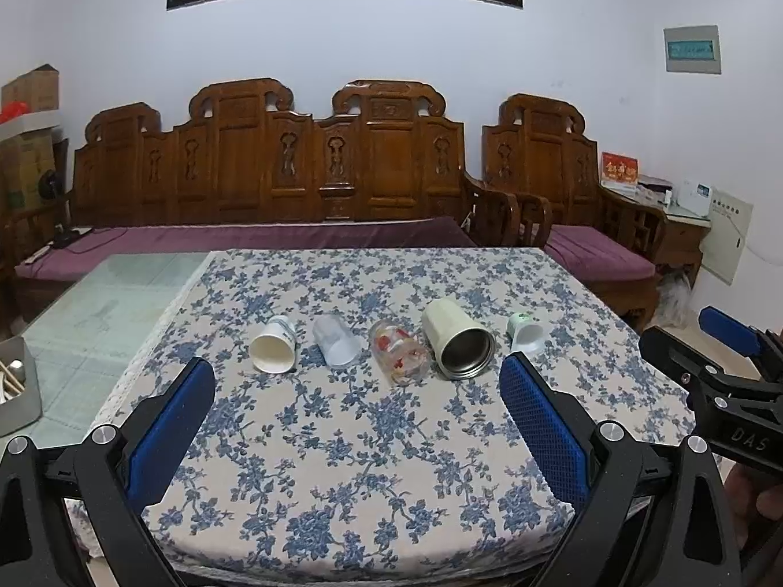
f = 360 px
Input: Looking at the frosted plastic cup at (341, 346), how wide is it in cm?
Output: Maybe 5.6 cm.
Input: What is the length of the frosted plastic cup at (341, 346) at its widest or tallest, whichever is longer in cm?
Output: Maybe 9.3 cm.
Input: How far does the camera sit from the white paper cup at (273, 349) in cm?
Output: The white paper cup at (273, 349) sits about 51.8 cm away.
